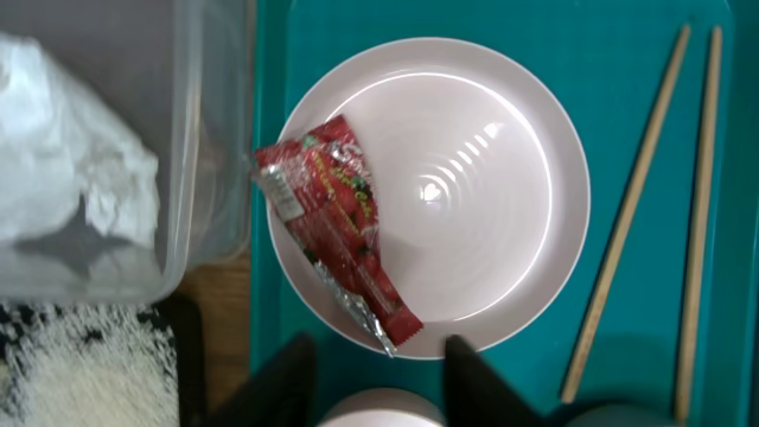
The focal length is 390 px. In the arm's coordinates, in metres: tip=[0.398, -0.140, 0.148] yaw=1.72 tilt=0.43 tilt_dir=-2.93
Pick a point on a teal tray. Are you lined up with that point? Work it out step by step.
Teal tray: at (591, 45)
Spot straight below the gripper: (383, 275)
Gap right in the image ≈ 0.125 m
Gap up in the image ≈ 0.135 m
Image right, in the arm's axes = (cos(yaw), sin(yaw)) = (cos(1.72), sin(1.72)) = (-0.149, 0.989)
Image up, in the arm's axes = (-sin(yaw), cos(yaw)) = (-0.989, -0.149)
Move = gap right × image right + gap up × image up = 0.125 × (-0.149, 0.989) + 0.135 × (-0.989, -0.149) = (-0.152, 0.104) m
Target = tip + move = (0.398, -0.140) + (-0.152, 0.104) = (0.246, -0.036) m
Length of the move = √((-0.152)² + 0.104²) = 0.184 m
Lined up (within 0.02 m)? 0.184 ≥ 0.02, so no
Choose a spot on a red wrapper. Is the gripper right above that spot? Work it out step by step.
Red wrapper: at (312, 172)
Spot straight below the gripper: (383, 275)
Gap right in the image ≈ -0.039 m
Gap up in the image ≈ 0.052 m
Image right, in the arm's axes = (cos(yaw), sin(yaw)) = (cos(1.72), sin(1.72)) = (-0.149, 0.989)
Image up, in the arm's axes = (-sin(yaw), cos(yaw)) = (-0.989, -0.149)
Move = gap right × image right + gap up × image up = -0.039 × (-0.149, 0.989) + 0.052 × (-0.989, -0.149) = (-0.046, -0.046) m
Target = tip + move = (0.398, -0.140) + (-0.046, -0.046) = (0.352, -0.186) m
Length of the move = √((-0.046)² + (-0.046)²) = 0.065 m
Lined up (within 0.02 m)? 0.065 ≥ 0.02, so no
